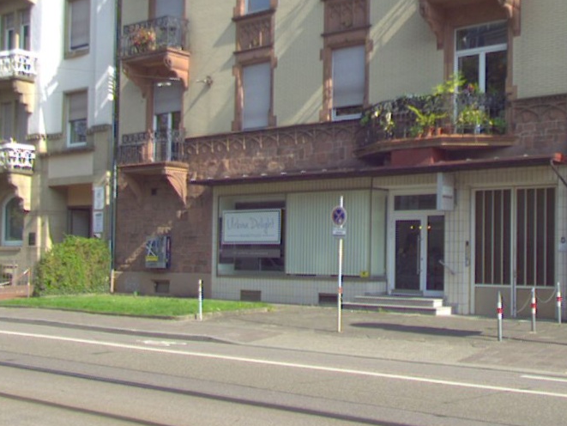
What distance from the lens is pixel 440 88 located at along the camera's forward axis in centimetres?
2082

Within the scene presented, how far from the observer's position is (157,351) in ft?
47.9

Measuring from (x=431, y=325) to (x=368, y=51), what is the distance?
316 inches

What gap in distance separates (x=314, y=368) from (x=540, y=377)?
3382 mm

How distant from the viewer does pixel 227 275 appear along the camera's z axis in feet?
87.0

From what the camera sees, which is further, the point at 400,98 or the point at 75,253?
the point at 75,253

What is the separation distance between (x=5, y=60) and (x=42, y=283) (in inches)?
392

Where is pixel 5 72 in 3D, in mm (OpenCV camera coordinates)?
(-10990, -5414, 34179)

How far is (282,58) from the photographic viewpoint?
25.2m

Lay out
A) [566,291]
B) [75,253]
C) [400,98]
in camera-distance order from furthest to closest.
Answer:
[75,253], [400,98], [566,291]

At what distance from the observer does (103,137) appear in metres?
30.1

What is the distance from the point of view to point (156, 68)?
28827mm

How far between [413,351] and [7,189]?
23.0 m

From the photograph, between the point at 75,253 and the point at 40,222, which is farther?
the point at 40,222

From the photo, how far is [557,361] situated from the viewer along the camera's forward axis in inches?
543

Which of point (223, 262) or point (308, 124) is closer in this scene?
point (308, 124)

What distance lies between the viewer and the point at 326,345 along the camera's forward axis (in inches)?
638

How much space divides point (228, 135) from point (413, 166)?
7.41 meters

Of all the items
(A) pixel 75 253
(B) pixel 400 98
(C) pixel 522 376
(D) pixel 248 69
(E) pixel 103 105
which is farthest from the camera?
(E) pixel 103 105

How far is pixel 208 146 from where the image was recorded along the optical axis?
1065 inches

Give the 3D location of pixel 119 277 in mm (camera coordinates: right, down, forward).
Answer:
(-5630, 2165, 29499)

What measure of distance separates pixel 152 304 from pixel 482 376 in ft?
41.7

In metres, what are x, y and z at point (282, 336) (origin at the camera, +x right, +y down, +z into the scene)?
(0.00, 2.44, 17.46)
